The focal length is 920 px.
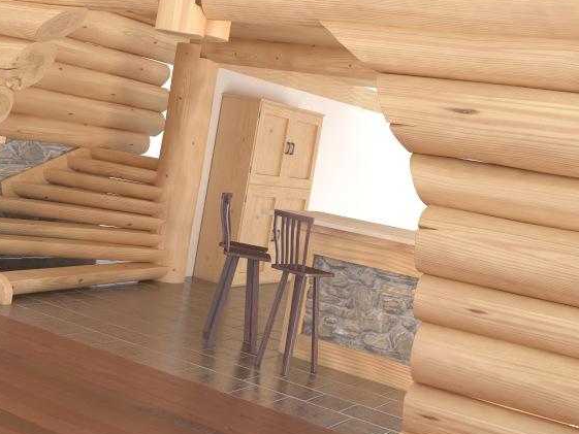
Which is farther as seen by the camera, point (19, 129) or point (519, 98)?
point (19, 129)

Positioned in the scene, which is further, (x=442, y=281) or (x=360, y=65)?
(x=360, y=65)

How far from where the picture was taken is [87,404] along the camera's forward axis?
5902 millimetres

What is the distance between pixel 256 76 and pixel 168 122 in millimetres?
1829

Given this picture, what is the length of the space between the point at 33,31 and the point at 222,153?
4.23 meters

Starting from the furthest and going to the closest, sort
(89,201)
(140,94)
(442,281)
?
(140,94)
(89,201)
(442,281)

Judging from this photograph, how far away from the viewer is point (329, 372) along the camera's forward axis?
8.02 m

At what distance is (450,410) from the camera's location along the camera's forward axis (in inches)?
235

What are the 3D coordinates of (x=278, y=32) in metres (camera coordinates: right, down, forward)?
(-0.12, -1.96, 9.61)

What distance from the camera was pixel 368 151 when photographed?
16150mm

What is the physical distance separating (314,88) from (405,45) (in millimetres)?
7791

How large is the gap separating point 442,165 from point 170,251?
5.55 m

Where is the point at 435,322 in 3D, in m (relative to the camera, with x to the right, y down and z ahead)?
(0.93, 0.67, 6.10)

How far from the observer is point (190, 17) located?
695 centimetres

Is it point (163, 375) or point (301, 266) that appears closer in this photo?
point (163, 375)

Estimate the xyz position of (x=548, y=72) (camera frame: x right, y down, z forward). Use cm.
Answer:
(159, -90, 576)

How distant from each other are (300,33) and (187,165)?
8.13ft

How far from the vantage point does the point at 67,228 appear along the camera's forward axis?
33.2 ft

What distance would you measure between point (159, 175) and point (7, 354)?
4.66 meters

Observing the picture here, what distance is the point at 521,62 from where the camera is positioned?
5.82 meters

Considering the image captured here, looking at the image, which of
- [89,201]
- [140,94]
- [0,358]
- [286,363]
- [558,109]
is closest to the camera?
[558,109]

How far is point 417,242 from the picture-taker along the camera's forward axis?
6051mm

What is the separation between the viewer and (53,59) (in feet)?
27.3
